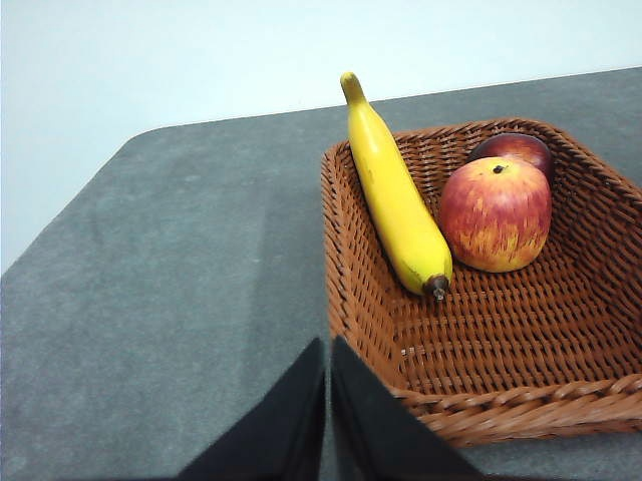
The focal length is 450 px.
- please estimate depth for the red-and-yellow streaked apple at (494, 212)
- 0.277 metres
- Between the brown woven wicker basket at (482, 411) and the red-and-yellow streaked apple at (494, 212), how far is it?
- 0.141 metres
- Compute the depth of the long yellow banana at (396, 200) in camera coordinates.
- 0.319 metres
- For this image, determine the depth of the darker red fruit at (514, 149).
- 0.327 metres
